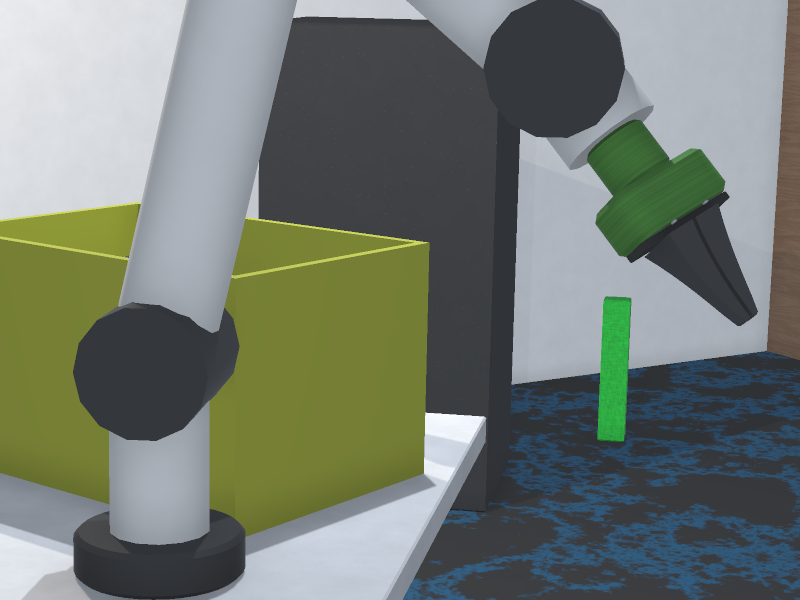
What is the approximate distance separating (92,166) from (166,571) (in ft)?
9.693

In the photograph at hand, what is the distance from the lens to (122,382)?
129.8cm

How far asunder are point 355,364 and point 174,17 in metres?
2.803

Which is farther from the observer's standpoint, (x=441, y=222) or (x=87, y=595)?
(x=441, y=222)

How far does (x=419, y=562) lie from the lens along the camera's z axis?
1.484 m

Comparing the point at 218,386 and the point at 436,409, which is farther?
the point at 436,409

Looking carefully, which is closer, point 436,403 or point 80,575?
point 80,575

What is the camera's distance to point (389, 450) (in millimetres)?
1612

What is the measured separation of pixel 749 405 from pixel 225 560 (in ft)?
11.783

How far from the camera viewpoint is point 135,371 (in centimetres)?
129.5

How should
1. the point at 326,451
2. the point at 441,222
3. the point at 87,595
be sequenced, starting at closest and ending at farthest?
the point at 87,595 → the point at 326,451 → the point at 441,222

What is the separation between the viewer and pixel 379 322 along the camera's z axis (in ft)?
5.166

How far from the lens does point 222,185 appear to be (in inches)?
50.64

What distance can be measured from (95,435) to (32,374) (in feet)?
0.301

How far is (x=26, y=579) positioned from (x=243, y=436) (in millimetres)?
210

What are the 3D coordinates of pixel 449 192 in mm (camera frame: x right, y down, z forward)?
(103, -224, 3670)

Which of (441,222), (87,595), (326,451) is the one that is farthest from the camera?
(441,222)

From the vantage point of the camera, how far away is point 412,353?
162.0cm

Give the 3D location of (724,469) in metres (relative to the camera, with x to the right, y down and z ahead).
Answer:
(0.763, 0.399, 4.150)

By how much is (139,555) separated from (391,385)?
0.361 meters

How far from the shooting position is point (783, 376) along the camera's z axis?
5114 mm

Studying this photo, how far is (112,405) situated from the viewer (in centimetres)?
130.2

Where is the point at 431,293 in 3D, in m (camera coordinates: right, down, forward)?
(0.066, -0.014, 3.716)
